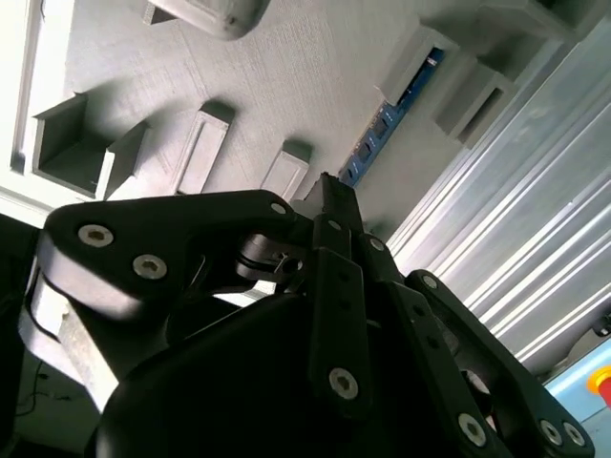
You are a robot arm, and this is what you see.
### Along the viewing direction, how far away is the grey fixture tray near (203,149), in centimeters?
20.5 centimeters

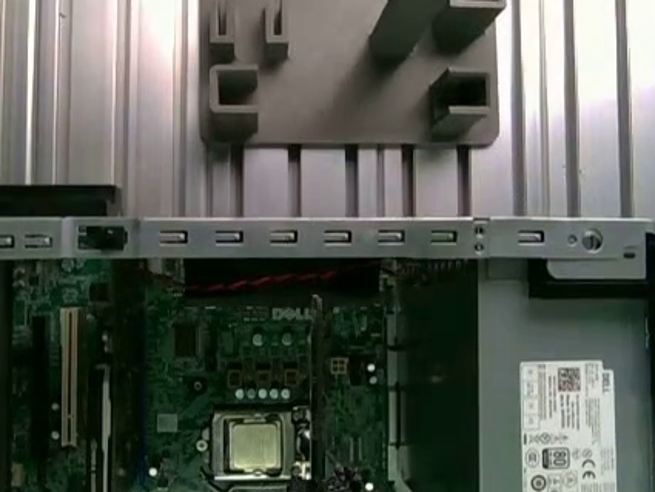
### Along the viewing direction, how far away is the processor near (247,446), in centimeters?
38.6 centimeters

